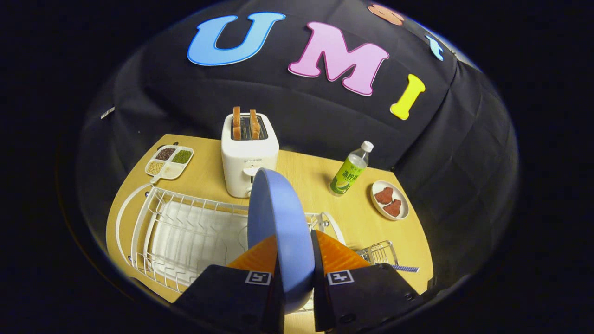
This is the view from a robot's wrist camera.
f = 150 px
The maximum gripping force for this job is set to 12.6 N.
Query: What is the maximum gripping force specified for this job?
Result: The maximum gripping force specified is 12.6 N.
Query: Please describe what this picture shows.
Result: The picture shows a gripper holding a blue, plate-like object above a wooden-coloured table with kitchen items, in front of a dark fabric backdrop decorated with colourful letters.
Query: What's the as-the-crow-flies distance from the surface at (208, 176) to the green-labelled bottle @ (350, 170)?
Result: 39.3 cm
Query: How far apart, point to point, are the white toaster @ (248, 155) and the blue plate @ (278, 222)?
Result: 20.4 cm
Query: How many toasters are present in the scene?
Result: There is one toaster in the scene.
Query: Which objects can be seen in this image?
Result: A toaster, a bottle, a dish rack, a blue plate-like object, a divided tray, a dish with red items, and large colourful letters are visible.
